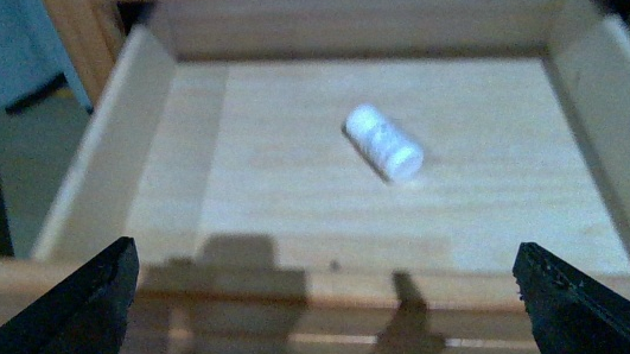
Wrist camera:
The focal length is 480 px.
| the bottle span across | 3.4 cm |
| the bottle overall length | 6.8 cm |
